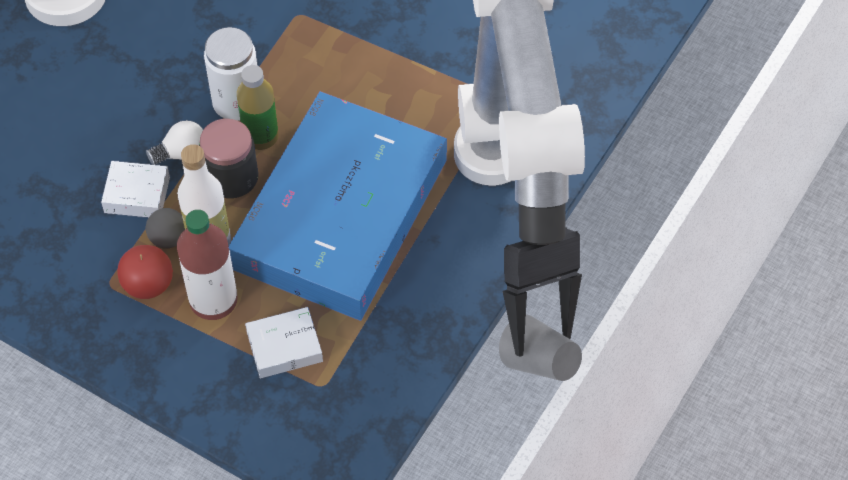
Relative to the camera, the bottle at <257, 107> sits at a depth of 264 cm.
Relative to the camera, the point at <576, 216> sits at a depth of 349 cm.
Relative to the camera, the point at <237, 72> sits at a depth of 265 cm.
